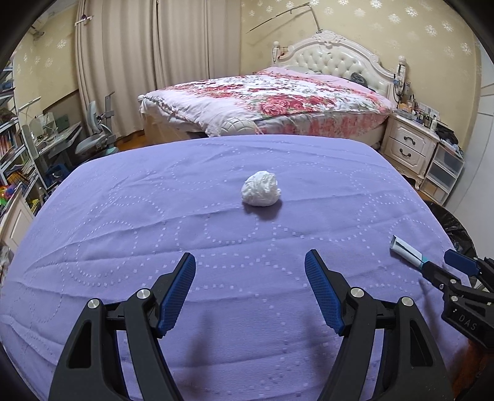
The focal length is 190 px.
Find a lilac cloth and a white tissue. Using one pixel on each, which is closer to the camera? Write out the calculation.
Lilac cloth: pixel (251, 334), depth ≈ 11.8 cm
White tissue: pixel (259, 190), depth ≈ 19.7 cm
Depths: 11.8 < 19.7
Answer: lilac cloth
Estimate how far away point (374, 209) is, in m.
0.21
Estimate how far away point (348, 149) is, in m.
0.34
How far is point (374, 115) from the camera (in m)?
1.01
